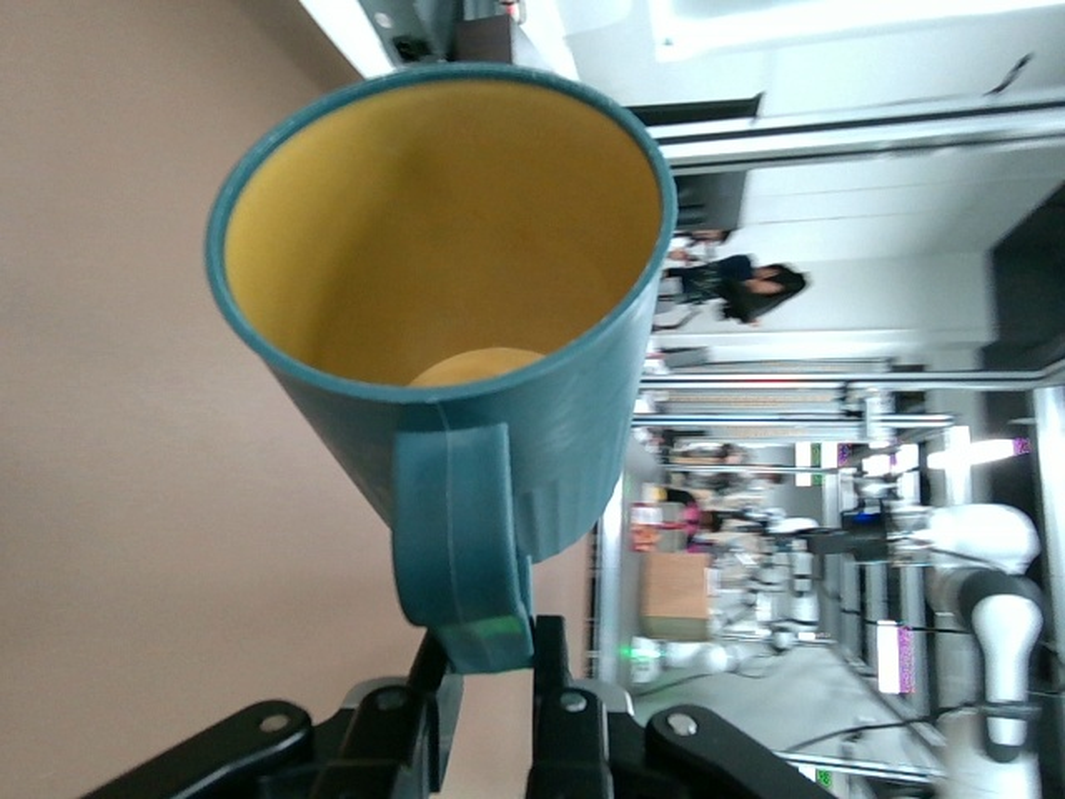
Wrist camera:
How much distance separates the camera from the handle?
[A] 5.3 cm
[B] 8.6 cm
B
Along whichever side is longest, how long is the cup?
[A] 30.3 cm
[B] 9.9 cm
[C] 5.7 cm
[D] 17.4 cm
B
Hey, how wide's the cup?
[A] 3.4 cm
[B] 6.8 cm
B
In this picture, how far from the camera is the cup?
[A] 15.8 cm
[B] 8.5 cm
A
